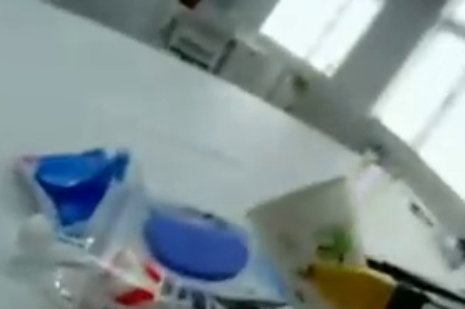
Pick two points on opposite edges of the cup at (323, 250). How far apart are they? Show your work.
Physical size ≈ 5.3 cm
Edges: (277, 268), (357, 238)
Apparent size = sqrt((357 - 277)^2 + (268 - 238)^2) = 85 px
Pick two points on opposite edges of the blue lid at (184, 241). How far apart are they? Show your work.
Physical size ≈ 10.9 cm
Edges: (144, 231), (247, 259)
Apparent size = sqrt((247 - 144)^2 + (259 - 231)^2) = 107 px
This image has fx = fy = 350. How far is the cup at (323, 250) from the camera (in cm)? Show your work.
Depth = focal length * physical size / apparent size = 350 * 5.3 / 85 = 21.8 cm
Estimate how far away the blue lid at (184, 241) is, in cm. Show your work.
Depth = focal length * physical size / apparent size = 350 * 10.9 / 107 = 35.7 cm
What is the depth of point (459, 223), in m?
2.06
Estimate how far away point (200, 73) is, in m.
1.10
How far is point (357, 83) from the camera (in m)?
3.04
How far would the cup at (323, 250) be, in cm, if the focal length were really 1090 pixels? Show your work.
Depth = focal length * physical size / apparent size = 1090 * 5.3 / 85 = 68.0 cm
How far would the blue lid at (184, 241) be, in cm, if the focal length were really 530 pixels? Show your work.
Depth = focal length * physical size / apparent size = 530 * 10.9 / 107 = 54.0 cm
